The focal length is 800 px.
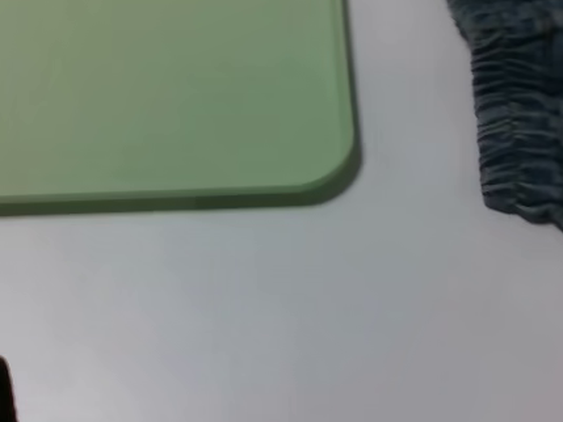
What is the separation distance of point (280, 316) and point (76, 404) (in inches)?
3.75

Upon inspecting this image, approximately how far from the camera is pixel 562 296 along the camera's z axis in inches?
14.56

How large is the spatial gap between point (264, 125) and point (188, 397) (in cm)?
14.6

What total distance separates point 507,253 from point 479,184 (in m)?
0.04

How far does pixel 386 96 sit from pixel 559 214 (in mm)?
108

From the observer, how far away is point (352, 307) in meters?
0.37

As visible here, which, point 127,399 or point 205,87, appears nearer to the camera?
point 127,399

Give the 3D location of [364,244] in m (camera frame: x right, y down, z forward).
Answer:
(0.040, 0.016, 0.383)

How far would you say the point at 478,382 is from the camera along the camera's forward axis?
34.9 centimetres

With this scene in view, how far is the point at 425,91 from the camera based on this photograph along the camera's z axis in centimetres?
43.0

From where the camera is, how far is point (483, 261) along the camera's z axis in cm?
37.8

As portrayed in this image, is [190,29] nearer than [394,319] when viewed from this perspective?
No

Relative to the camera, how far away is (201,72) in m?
0.43

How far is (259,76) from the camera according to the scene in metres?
0.43

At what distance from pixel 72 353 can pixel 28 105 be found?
0.14 m

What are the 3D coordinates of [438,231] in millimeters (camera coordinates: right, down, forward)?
(76, 10, 387)

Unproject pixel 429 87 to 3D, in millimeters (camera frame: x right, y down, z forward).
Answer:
(80, -67, 431)

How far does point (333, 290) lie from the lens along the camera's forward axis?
1.215ft

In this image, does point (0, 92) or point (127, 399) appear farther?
point (0, 92)

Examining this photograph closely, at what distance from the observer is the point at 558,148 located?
1.347 feet

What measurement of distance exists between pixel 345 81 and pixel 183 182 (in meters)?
0.11
